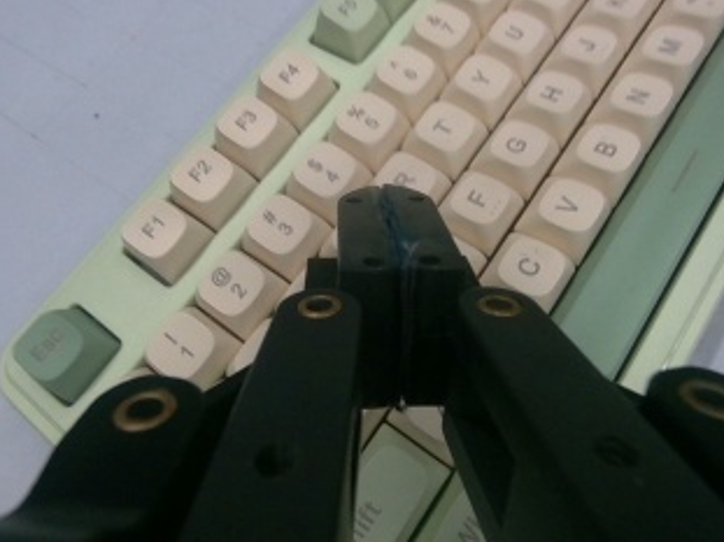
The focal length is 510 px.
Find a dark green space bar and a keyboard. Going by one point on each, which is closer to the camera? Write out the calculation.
Dark green space bar: at (622, 280), depth ≈ 11.3 cm
Keyboard: at (592, 110), depth ≈ 13.7 cm
Depths: 11.3 < 13.7
Answer: dark green space bar
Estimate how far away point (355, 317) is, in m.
0.076
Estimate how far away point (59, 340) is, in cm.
12.1
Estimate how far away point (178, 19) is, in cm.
22.2
